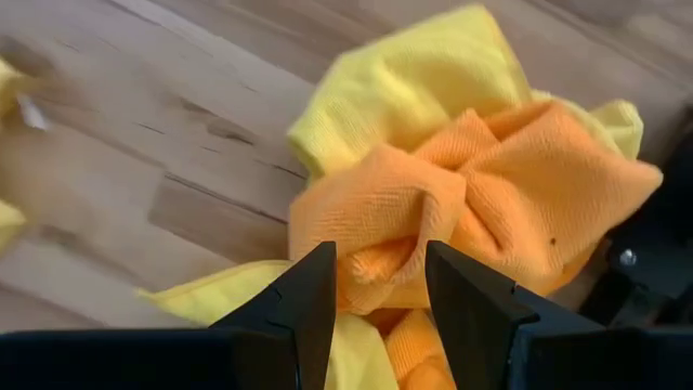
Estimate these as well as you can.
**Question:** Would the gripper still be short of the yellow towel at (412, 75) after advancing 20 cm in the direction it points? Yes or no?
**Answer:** no

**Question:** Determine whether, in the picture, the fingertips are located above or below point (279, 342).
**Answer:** above

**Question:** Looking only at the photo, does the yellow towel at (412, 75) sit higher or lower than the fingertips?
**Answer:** higher

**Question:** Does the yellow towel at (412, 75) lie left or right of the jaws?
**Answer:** right

